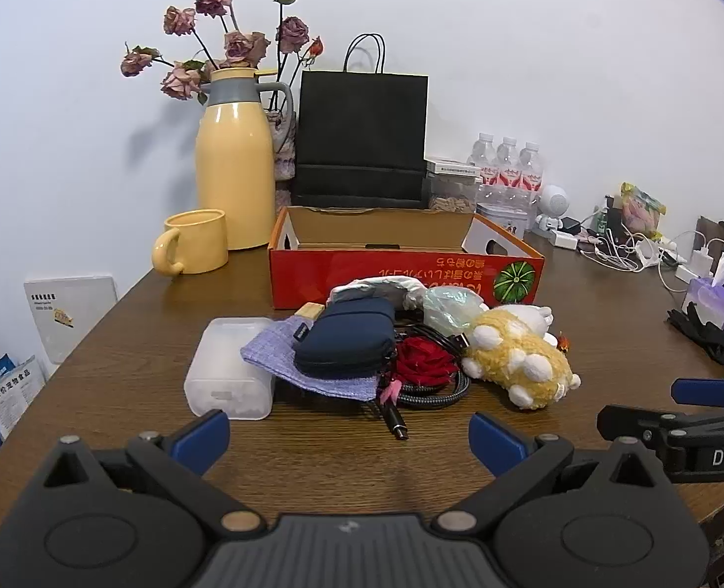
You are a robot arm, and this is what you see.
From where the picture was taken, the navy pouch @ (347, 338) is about 10 inches away.
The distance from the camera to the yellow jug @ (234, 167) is 21 inches.
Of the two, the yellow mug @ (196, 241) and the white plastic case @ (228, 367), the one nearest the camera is the white plastic case.
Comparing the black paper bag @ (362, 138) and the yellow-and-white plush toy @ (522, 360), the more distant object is the black paper bag.
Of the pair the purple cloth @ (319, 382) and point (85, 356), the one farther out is point (85, 356).
